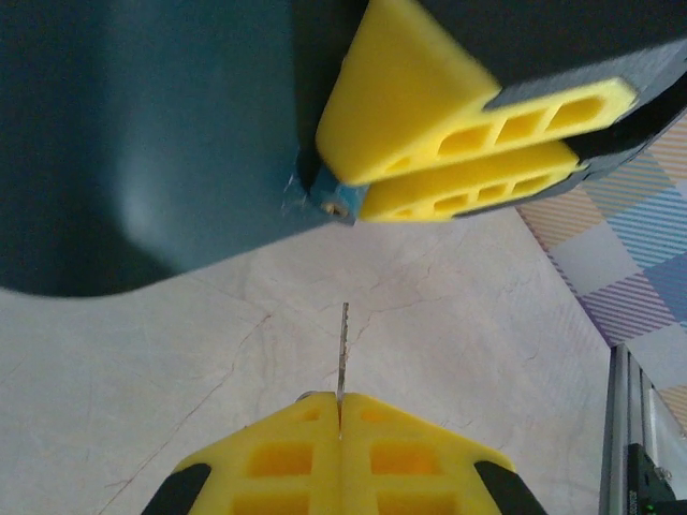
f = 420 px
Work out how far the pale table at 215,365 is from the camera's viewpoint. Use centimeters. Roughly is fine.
19 centimeters.
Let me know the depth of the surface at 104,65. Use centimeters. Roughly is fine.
6 centimeters.
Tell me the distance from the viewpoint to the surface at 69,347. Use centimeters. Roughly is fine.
15 centimeters.
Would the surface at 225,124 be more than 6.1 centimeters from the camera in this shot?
Yes.
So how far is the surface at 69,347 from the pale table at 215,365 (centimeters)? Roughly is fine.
6 centimeters.
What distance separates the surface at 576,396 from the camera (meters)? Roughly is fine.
0.42 meters.
